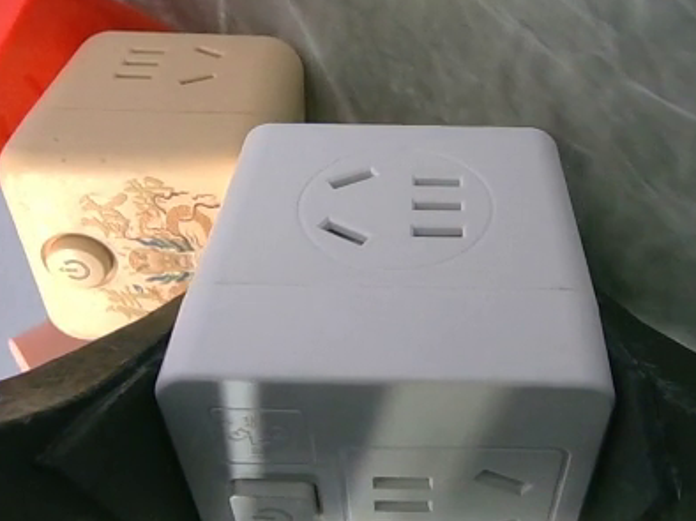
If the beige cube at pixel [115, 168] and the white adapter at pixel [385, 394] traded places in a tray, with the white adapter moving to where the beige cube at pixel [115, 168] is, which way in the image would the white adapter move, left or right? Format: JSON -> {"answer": "left"}
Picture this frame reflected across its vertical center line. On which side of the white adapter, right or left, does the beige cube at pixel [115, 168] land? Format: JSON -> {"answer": "right"}
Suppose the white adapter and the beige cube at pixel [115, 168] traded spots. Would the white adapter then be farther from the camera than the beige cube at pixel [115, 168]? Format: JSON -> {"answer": "yes"}
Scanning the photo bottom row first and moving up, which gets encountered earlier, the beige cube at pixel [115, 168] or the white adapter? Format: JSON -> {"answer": "the white adapter"}
